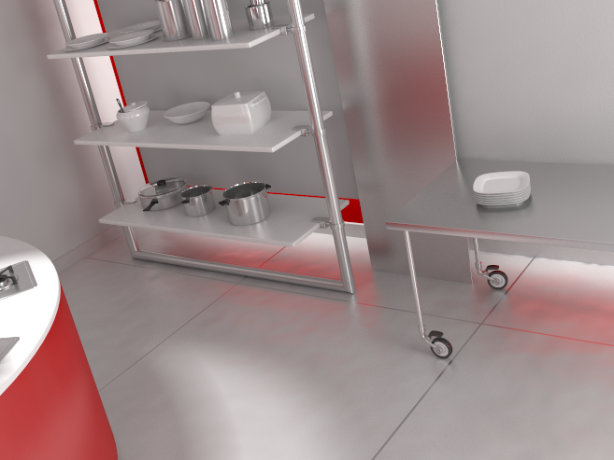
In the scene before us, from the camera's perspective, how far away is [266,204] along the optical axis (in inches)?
177

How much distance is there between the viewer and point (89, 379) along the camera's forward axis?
3.16m

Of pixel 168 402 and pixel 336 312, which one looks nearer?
pixel 168 402

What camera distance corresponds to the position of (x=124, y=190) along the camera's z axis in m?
5.83

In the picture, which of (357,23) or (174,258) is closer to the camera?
(357,23)

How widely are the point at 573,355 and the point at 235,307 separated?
181 cm

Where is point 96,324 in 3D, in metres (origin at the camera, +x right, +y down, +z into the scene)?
(-1.18, 0.53, 4.65)

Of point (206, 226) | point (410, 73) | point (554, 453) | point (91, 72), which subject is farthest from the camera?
point (91, 72)

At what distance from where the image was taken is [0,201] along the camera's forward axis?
503cm

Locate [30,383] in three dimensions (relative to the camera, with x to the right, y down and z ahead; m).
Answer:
(-0.87, 0.49, 2.60)

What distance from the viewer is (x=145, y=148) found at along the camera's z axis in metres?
5.36

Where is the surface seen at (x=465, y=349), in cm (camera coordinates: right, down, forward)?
(71, 54, 374)

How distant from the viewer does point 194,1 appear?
13.0ft

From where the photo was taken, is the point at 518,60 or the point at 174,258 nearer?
the point at 518,60

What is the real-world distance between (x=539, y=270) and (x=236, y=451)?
1.85 meters

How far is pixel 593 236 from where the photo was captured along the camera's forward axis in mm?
3033

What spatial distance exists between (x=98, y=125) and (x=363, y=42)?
1859 millimetres

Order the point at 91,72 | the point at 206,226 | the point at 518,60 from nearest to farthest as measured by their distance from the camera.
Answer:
the point at 518,60 → the point at 206,226 → the point at 91,72

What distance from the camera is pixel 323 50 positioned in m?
4.23

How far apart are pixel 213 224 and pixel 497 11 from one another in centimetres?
189

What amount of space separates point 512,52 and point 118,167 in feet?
10.1

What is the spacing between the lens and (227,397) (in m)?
3.75

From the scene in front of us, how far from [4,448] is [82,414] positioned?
50cm
